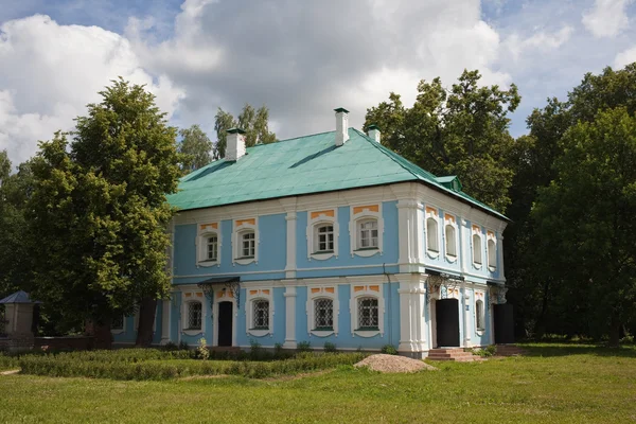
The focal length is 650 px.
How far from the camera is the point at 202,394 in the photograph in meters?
11.7

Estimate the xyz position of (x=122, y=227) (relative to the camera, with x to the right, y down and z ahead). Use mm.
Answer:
(-6546, 514, 21594)

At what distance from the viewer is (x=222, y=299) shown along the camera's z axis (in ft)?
78.8

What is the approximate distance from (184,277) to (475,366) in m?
12.1

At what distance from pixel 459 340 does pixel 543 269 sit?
25.0 ft

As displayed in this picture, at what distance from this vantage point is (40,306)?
74.8 ft

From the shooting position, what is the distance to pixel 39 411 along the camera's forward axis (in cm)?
979

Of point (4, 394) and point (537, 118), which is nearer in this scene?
point (4, 394)

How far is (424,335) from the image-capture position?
20469mm

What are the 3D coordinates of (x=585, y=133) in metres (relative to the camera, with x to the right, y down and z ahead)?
(11.08, -3.27, 26.70)

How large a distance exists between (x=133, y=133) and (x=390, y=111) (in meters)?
16.5

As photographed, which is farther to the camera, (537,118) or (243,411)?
(537,118)

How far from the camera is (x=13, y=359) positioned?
17.2 metres

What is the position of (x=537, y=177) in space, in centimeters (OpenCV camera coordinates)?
(1219, -191, 3575)

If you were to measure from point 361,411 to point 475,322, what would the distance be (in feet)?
51.7

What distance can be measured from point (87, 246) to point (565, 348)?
62.0 feet

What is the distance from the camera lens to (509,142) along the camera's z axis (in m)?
34.4

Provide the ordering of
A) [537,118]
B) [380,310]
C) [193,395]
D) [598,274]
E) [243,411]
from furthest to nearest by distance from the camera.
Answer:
[537,118], [598,274], [380,310], [193,395], [243,411]

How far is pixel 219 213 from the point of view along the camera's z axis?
80.9 feet

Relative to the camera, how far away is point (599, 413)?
938cm

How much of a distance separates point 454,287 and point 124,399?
14290mm

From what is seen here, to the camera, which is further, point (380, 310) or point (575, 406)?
point (380, 310)

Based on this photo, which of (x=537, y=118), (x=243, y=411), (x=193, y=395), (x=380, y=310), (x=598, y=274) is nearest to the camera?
(x=243, y=411)
